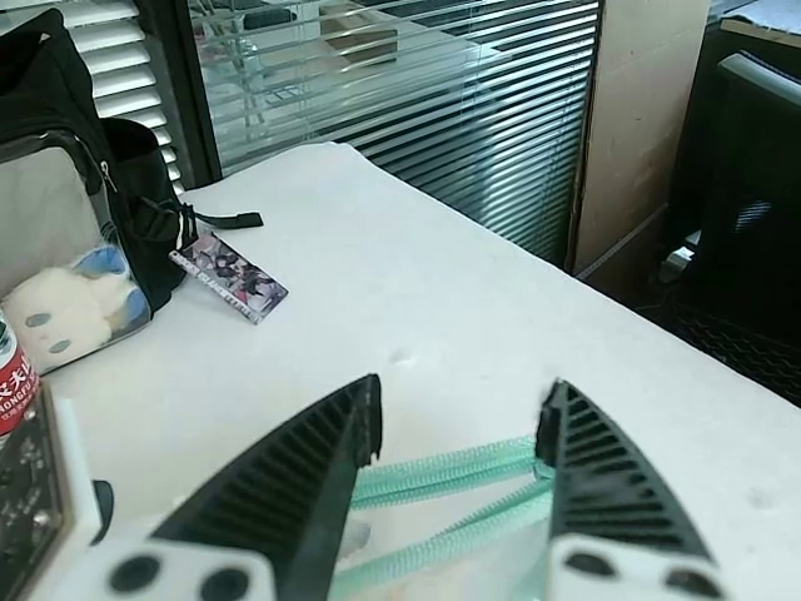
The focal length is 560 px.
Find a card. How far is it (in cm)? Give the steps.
Location: (232, 268)
Edge pixels: (190, 244), (273, 308)
Size in pixels = sqrt((273 - 190)^2 + (308 - 244)^2) = 105 px
Real size ≈ 9.6 cm
Distance = focal length * real size / size in pixels = 560 * 9.6 / 105 = 51.2 cm
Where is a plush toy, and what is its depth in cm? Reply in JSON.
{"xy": [63, 314], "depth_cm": 42.2}
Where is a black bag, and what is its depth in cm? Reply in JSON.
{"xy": [139, 188], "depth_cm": 45.7}
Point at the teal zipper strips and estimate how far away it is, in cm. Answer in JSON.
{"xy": [451, 481], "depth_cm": 16.1}
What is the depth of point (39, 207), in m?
0.390
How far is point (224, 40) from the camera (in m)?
0.655
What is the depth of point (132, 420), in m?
0.422
